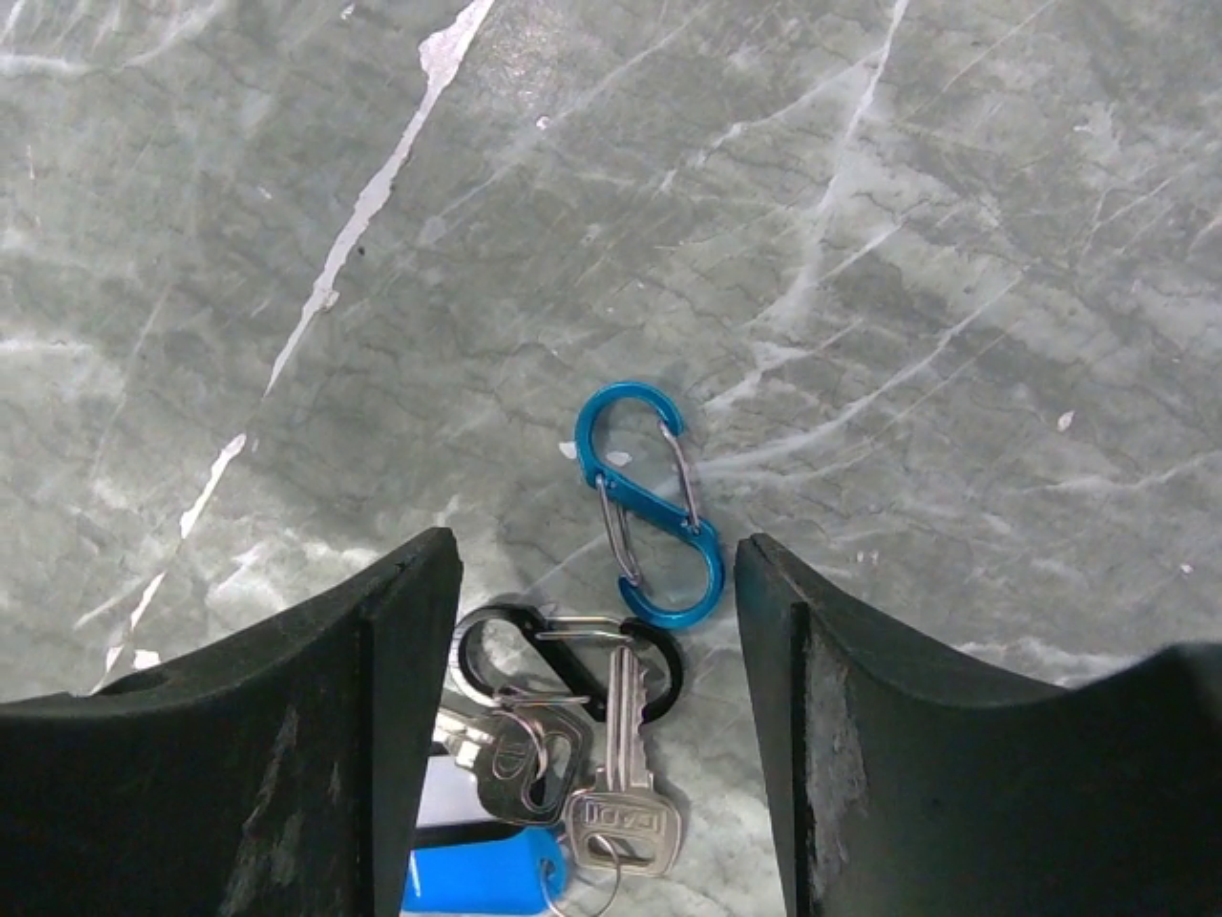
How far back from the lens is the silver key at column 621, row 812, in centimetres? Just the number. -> 16.1
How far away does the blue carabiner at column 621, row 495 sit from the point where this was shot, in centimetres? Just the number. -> 15.6
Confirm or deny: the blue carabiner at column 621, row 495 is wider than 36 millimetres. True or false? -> False.
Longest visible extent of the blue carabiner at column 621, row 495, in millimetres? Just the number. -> 52
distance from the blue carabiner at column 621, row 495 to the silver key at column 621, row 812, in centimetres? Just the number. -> 6.9
